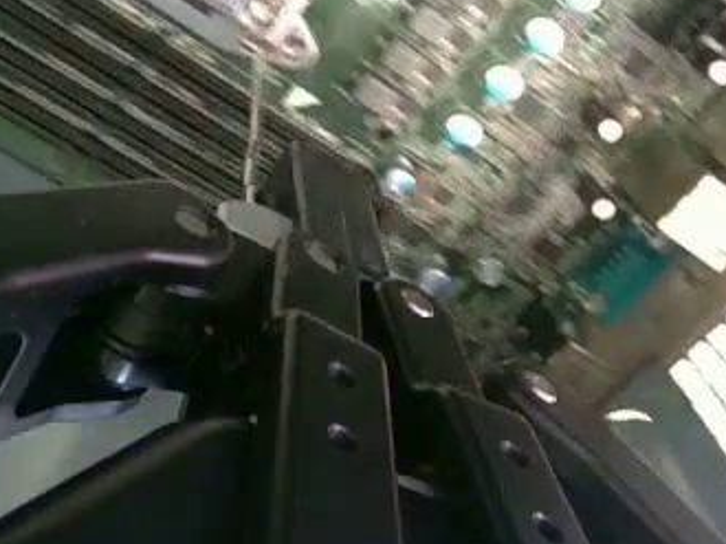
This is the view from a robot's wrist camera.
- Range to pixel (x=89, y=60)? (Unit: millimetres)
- Depth: 202mm.
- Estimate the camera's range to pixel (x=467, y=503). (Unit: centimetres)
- Its depth is about 9.1cm.
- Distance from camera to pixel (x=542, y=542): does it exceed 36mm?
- yep
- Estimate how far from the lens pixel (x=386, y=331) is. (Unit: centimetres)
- 11.9cm.
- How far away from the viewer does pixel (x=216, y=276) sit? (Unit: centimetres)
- Roughly 10.9cm from the viewpoint.
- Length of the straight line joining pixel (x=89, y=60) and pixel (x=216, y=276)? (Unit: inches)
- 4.6in or so.
